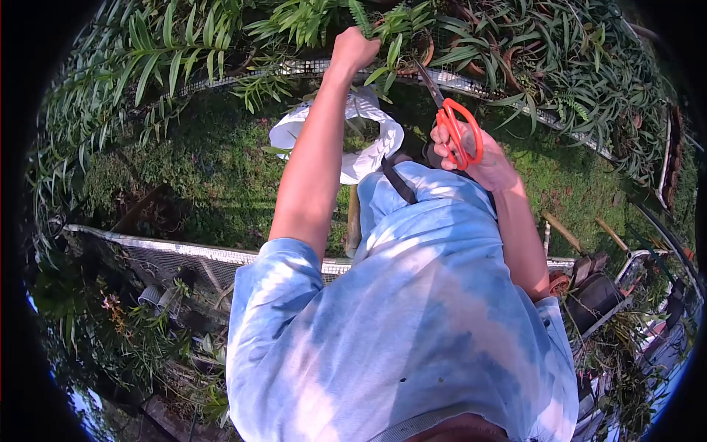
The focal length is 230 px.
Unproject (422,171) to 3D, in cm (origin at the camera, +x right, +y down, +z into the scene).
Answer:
(12.3, -12.0, 48.2)

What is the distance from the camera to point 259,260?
26.6 centimetres

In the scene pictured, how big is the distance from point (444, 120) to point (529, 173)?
1.37 meters

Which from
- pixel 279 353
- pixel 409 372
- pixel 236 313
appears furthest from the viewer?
pixel 236 313

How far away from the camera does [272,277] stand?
0.23 m

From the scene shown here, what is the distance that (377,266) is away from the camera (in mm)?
287

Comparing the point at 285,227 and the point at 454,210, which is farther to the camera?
the point at 454,210

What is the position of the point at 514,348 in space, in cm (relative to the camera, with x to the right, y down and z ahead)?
(14.9, 12.3, 16.8)

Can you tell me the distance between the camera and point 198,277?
78.7cm

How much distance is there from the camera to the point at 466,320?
197mm

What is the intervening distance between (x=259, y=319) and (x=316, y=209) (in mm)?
161

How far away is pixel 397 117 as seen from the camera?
1139 millimetres

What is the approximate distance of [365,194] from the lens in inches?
19.13

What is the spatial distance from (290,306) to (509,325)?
9.21 inches

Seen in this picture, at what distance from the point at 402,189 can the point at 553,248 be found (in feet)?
6.22

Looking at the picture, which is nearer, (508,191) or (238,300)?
(238,300)

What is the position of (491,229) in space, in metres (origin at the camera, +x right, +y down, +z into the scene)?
(0.205, 0.005, 0.333)

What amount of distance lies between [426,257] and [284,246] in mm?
176

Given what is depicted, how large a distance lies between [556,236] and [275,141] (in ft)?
6.91

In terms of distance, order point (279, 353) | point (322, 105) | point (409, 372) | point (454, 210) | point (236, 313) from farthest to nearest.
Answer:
1. point (454, 210)
2. point (322, 105)
3. point (236, 313)
4. point (279, 353)
5. point (409, 372)

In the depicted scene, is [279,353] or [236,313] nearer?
[279,353]

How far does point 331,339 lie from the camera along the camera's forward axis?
199mm

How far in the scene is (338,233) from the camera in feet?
4.81
